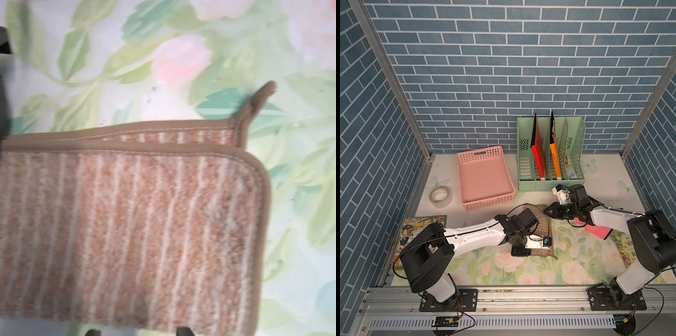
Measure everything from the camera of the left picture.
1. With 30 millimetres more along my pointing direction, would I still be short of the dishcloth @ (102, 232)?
Yes
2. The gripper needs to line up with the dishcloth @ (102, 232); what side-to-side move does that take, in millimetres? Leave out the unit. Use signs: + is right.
-27
